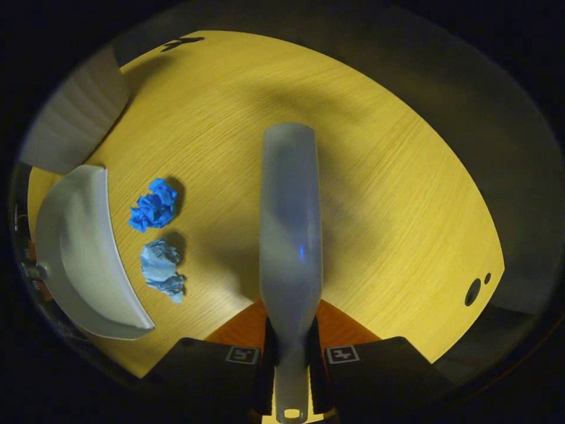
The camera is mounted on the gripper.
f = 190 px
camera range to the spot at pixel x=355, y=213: 0.146 m
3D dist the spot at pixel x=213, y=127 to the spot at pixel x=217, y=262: 0.134 m
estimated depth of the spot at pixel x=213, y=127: 0.148 m
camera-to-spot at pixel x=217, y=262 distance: 0.140 m
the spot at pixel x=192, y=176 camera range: 0.142 m
